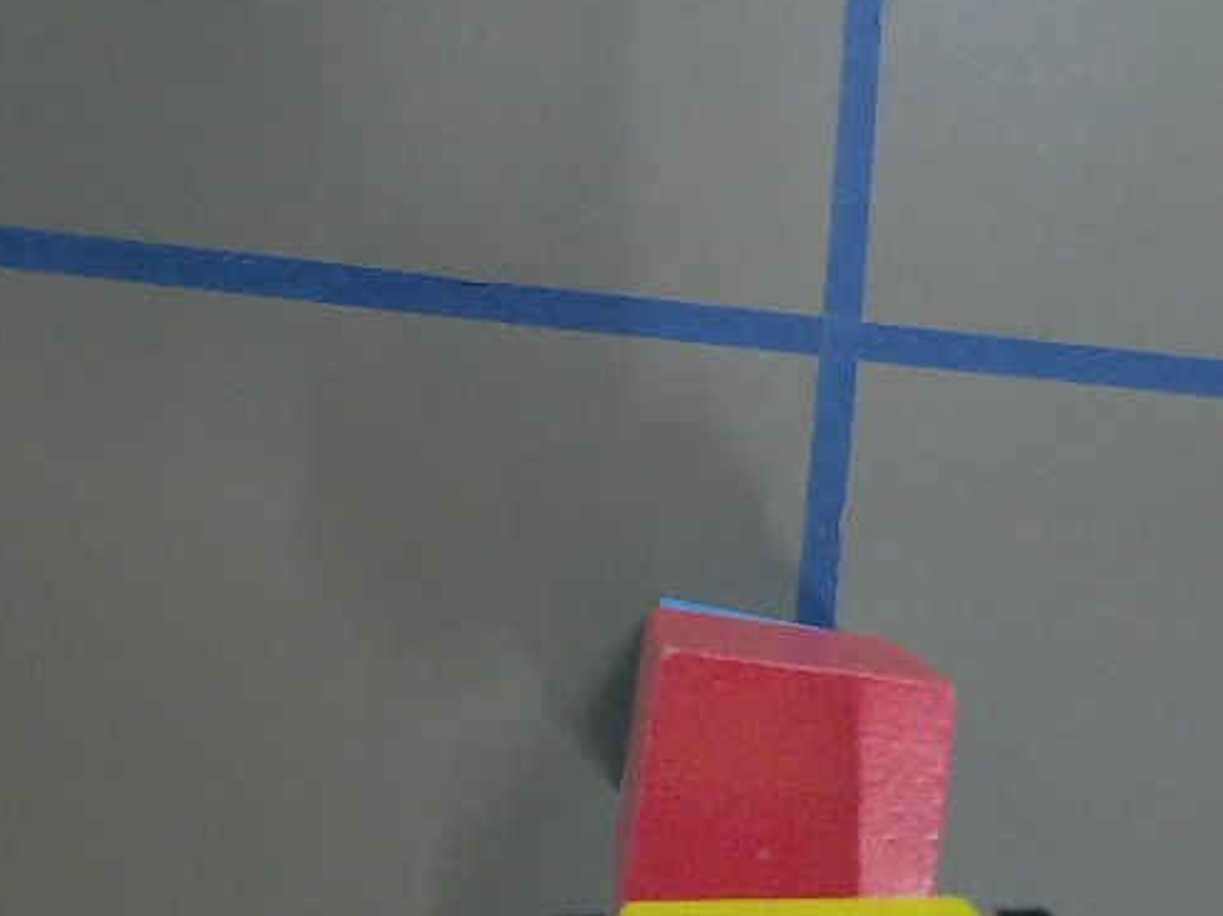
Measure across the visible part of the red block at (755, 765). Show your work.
Real size ≈ 5.7 cm
Opposite edges: (631, 752), (947, 787)
Apparent size = √((947 - 631)² + (787 - 752)²) = 318 px
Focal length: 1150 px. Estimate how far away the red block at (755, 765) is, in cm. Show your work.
Distance from the camera = focal length · real size / apparent size = 1150 · 5.7 / 318 = 20.6 cm
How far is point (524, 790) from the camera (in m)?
0.28
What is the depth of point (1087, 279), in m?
0.30
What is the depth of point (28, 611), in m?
0.27
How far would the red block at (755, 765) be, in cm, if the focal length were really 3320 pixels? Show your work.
Distance from the camera = focal length · real size / apparent size = 3320 · 5.7 / 318 = 59.5 cm
